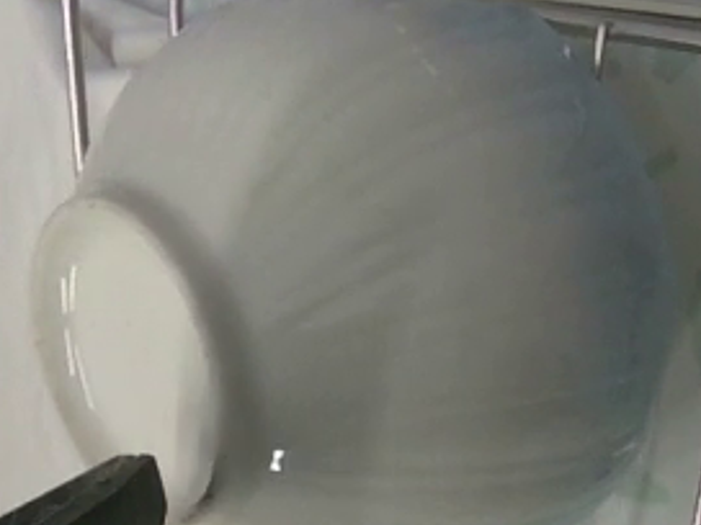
From the camera, how far is the point at (168,11)? Give it in m. Answer in JSON. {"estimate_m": 0.276}
Distance of the point at (261,73) from the lens? Give it in m. Answer in JSON. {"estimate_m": 0.153}
Guess how far the point at (101,217) is from the lens. Give it in m. Answer in JSON. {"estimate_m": 0.154}
